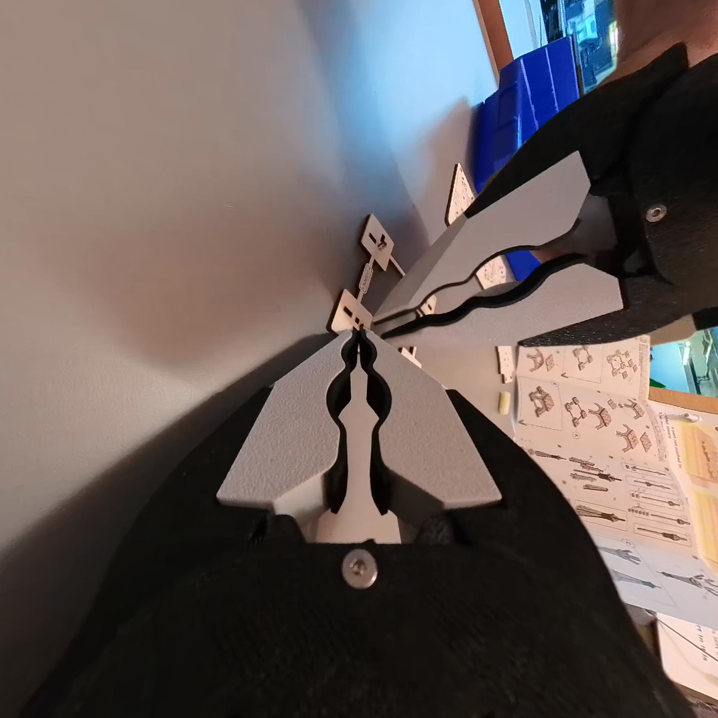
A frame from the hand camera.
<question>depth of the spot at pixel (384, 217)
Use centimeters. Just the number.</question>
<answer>19.6</answer>
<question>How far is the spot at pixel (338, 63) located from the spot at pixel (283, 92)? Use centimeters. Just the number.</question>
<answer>6.4</answer>
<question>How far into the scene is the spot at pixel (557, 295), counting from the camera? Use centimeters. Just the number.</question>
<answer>12.5</answer>
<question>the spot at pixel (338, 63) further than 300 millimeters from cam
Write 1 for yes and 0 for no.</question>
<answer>0</answer>
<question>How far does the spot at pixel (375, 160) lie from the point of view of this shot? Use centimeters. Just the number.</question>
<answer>19.5</answer>
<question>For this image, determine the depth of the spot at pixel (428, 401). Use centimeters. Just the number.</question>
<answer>9.0</answer>
